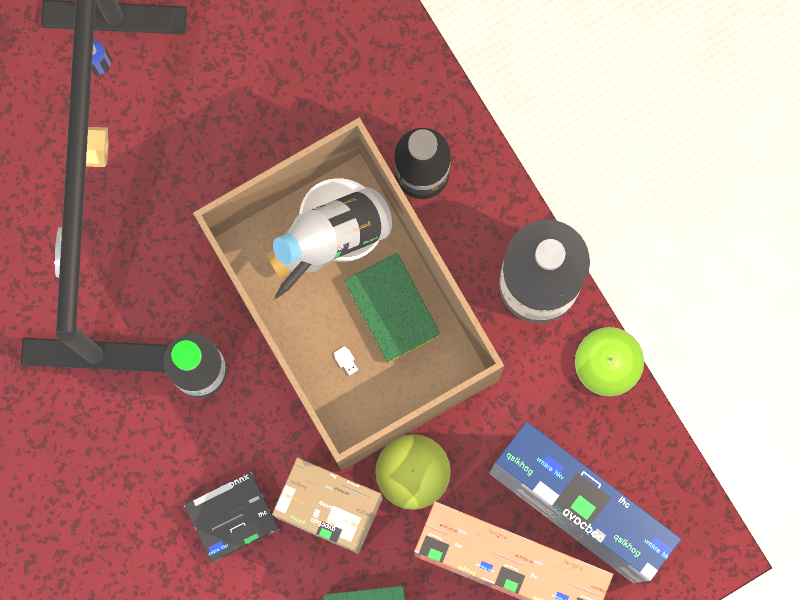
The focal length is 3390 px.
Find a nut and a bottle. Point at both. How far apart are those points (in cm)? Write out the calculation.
Nut: pixel (97, 147), depth ≈ 351.4 cm
Bottle: pixel (422, 163), depth ≈ 355.7 cm
Offset across the image ≈ 33.8 cm
Depth offset = 355.7 - 351.4 = 4.3 cm
Total distance = sqrt(offset across the image^2 + depth offset^2) = sqrt(33.8^2 + 4.3^2) = 34.1 cm
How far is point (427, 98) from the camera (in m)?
3.75
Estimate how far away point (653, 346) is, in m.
4.46
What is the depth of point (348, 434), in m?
3.72
